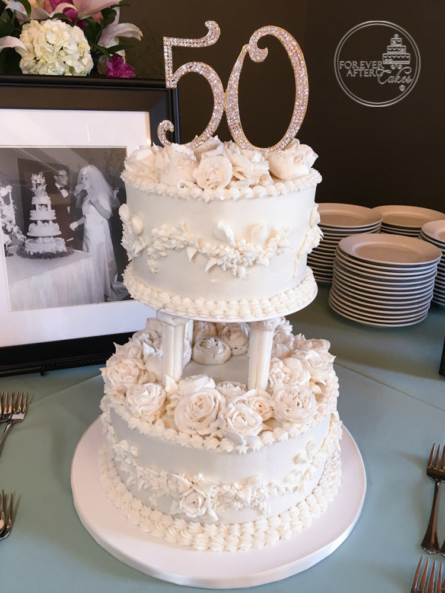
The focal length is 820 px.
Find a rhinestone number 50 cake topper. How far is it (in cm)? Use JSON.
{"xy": [232, 85], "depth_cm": 90.3}
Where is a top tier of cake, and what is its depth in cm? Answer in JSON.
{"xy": [221, 230], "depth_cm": 84.5}
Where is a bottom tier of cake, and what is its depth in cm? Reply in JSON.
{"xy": [221, 437], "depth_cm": 91.0}
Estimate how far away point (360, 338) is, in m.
1.352
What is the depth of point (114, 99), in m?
1.165
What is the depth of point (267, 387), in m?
0.961
